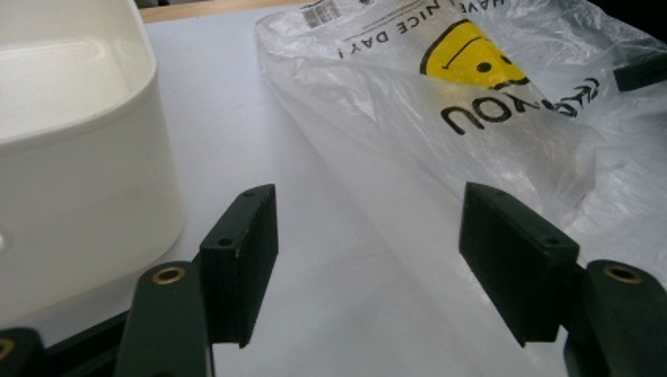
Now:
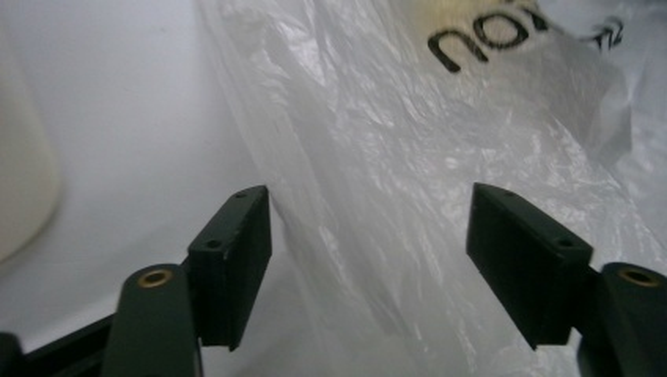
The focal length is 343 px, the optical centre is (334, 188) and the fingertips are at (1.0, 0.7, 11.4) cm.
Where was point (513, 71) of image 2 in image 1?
[501, 137]
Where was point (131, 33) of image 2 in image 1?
[218, 109]
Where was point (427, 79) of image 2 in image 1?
[442, 136]
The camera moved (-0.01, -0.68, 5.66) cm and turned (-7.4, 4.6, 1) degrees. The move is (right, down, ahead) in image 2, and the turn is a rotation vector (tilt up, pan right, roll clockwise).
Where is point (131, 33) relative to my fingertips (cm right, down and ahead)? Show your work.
Match in image 1: (218, 109)
Lens distortion: small
With the camera's turn undone = (218, 109) rotated by (7.4, -4.6, -1) degrees = (179, 60)
Disparity in x = 179 - 131 = 48 px
Pixels from centre = 179 - 334 = -155 px
Depth = (focal length * move right - pixels from centre * move ahead) / disparity = (343 * (-0.01) - (-155) * 5.66) / 48 = (-3.43 - (-877.3)) / 48 = 873.87 / 48 = 18.2 cm
Right of the camera = (x - centre x) * depth / focal length = (131 - 334) * 18.2 / 343 = -10.8 cm
Down from the camera = (y - centre y) * depth / focal length = (33 - 188) * 18.2 / 343 = -8.2 cm
From the fingertips = (right, down, depth) - fingertips = (-10.8, -8.2, 18.2) - (1.0, 0.7, 11.4) = (-11.8, -8.9, 6.8) cm
Between the fingers? no
